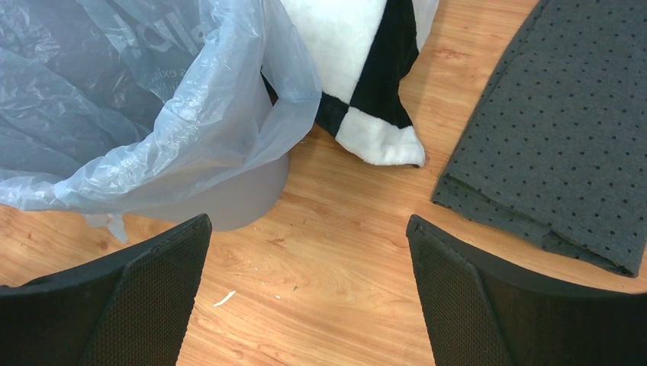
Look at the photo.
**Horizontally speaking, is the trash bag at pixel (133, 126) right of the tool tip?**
No

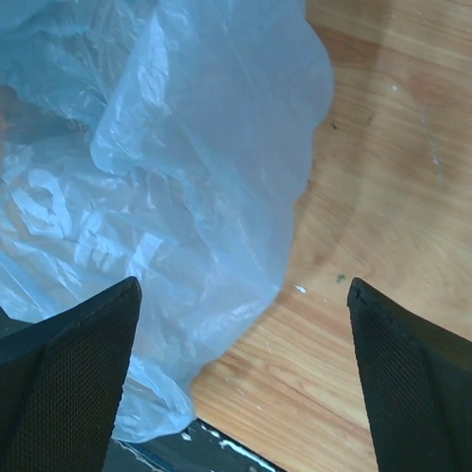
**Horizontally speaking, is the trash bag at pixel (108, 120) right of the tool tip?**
No

